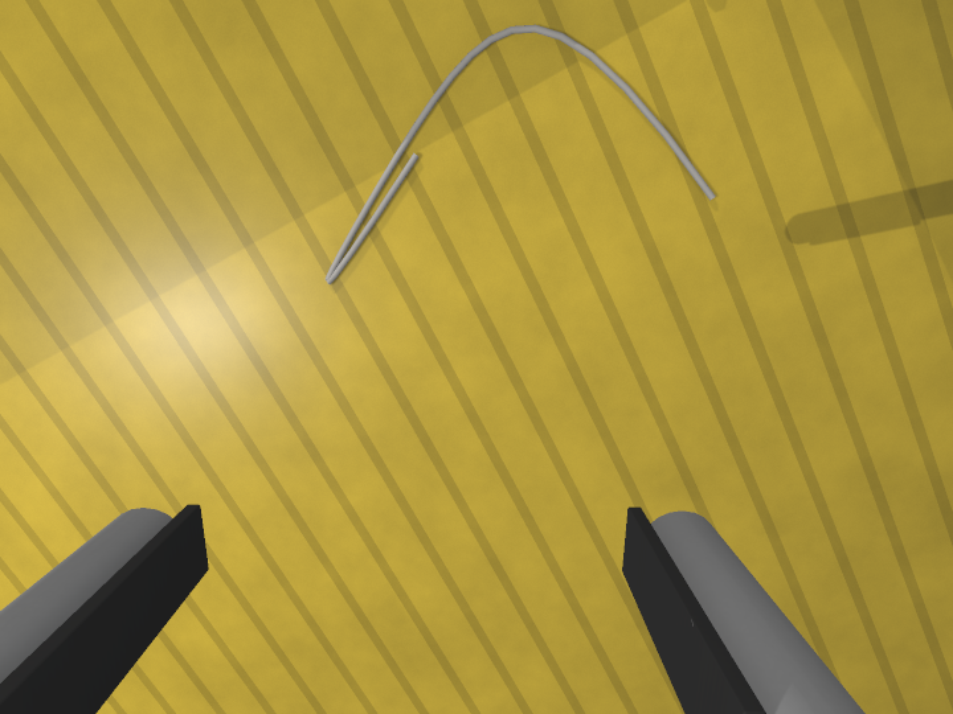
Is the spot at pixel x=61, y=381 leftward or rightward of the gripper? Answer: Left.
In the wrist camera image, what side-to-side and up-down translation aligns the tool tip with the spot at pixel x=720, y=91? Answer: Right by 15.6 cm, up by 13.5 cm.
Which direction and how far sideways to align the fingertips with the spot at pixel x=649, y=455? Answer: Right by 13.3 cm.
